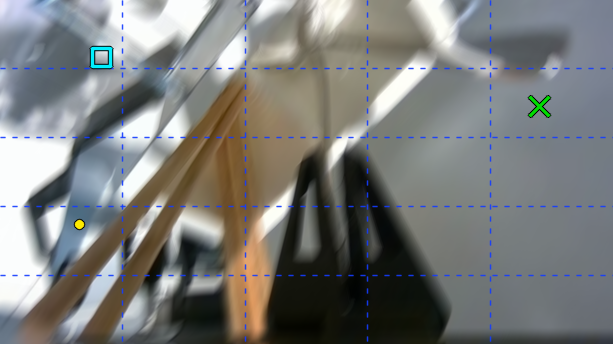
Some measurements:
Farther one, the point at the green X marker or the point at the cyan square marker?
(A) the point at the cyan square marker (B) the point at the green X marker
(A)
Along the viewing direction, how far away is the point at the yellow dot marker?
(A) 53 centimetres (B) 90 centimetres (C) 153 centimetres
(A)
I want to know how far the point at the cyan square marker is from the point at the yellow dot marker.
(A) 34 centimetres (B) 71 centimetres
(A)
